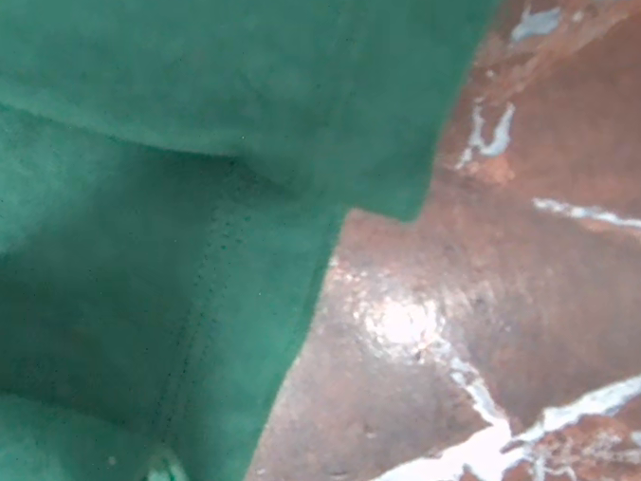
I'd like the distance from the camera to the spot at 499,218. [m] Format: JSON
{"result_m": 0.154}

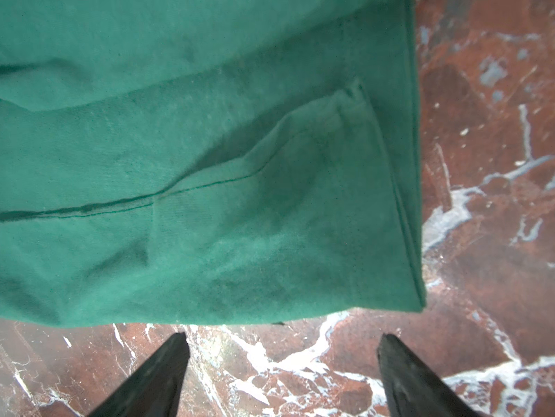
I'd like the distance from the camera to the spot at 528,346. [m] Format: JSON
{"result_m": 0.109}

